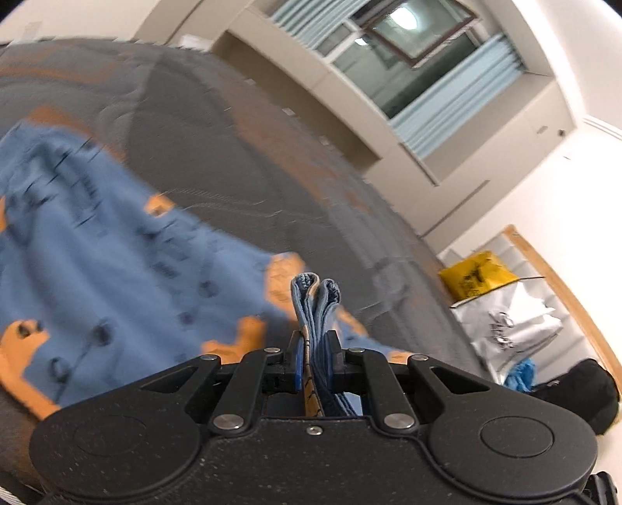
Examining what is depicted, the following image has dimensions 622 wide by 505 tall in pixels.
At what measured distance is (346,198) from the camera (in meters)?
0.782

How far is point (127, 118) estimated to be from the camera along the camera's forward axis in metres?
0.247

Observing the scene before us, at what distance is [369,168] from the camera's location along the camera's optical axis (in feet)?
6.312

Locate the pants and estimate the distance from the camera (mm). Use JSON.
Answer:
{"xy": [117, 272], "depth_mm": 131}

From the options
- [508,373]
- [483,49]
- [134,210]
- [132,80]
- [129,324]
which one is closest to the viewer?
[129,324]

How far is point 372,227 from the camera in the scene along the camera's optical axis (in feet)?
2.546

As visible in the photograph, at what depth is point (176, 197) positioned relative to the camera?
0.782 feet

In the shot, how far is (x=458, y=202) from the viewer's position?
6.890 ft

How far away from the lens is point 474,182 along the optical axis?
6.554 ft

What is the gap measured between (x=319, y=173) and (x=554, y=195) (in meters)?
2.067

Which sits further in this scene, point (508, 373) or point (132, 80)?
point (508, 373)

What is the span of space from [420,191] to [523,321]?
1.499 metres

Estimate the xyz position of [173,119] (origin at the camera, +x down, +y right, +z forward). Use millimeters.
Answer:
(-209, -198, 333)

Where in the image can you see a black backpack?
[579, 392]

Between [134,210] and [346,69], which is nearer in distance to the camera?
[134,210]

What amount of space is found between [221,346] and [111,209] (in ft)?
0.370

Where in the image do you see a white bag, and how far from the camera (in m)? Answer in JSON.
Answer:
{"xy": [509, 326], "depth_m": 0.756}

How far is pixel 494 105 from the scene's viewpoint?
1.895m

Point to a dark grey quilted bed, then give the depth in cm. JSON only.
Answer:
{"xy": [233, 155], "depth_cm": 40.1}

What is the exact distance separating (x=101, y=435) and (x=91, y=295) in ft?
0.269

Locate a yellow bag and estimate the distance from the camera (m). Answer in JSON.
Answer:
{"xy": [478, 276], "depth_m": 0.997}

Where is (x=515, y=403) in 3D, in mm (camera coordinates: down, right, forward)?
(36, 53, 57)
